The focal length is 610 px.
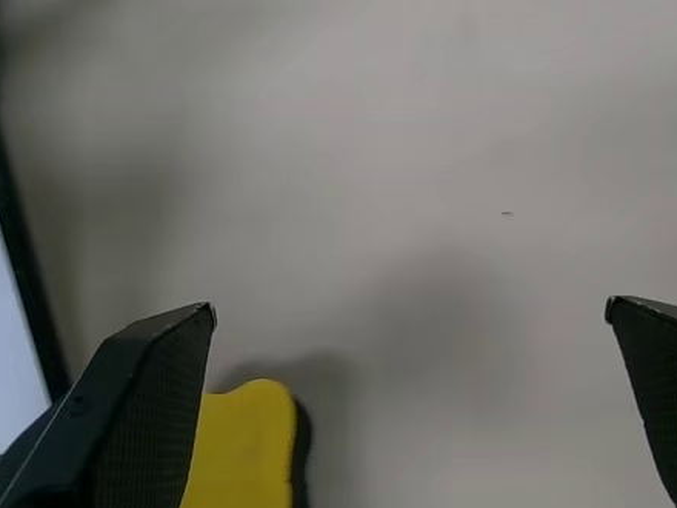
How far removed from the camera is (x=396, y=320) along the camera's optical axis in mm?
168

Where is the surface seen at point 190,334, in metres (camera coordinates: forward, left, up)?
(0.092, 0.022, -0.012)

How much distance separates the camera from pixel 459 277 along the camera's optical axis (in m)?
0.17

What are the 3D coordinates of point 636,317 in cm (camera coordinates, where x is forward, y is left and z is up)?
(9.6, -4.8, -1.0)

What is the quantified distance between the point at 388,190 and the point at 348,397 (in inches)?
2.33

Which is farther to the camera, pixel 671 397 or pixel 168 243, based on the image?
pixel 168 243

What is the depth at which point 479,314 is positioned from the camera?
16.5cm

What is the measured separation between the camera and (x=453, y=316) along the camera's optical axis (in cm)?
16.6

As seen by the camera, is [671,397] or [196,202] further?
[196,202]

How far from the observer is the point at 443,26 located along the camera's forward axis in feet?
0.55

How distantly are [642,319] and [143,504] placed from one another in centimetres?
7.7

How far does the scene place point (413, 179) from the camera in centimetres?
17.2

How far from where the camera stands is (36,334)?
14.8 centimetres

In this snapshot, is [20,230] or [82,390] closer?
[82,390]

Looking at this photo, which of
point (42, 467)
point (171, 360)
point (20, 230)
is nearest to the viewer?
point (42, 467)

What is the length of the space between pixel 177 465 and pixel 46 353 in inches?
3.20

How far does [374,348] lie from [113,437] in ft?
0.36

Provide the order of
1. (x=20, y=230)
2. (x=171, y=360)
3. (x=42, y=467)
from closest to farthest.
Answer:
(x=42, y=467), (x=171, y=360), (x=20, y=230)

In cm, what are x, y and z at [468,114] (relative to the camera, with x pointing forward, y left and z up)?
(17.1, -3.7, 3.9)

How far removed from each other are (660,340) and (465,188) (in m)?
0.09

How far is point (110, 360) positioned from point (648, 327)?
0.253 feet

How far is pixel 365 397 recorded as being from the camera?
167 mm

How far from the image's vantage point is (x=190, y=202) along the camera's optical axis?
0.16 metres
